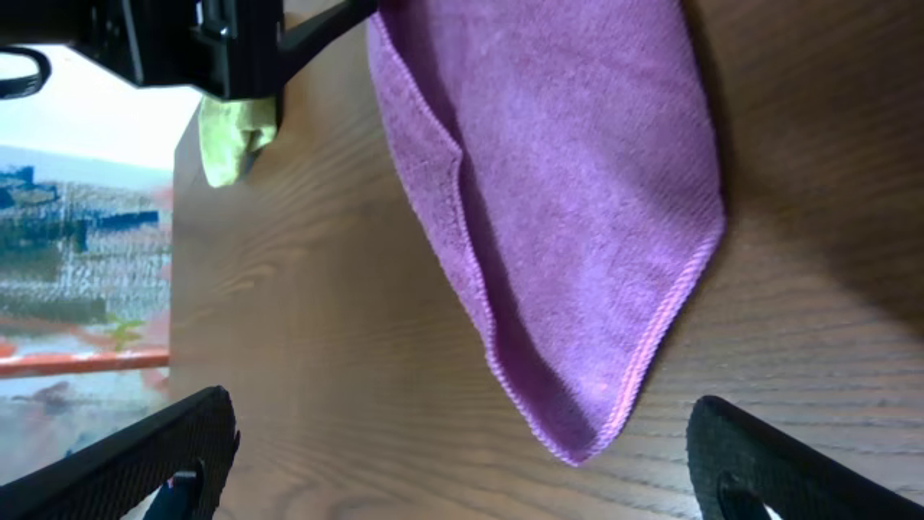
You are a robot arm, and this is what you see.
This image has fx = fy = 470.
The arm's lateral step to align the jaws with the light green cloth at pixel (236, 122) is twenty-two centimetres left.
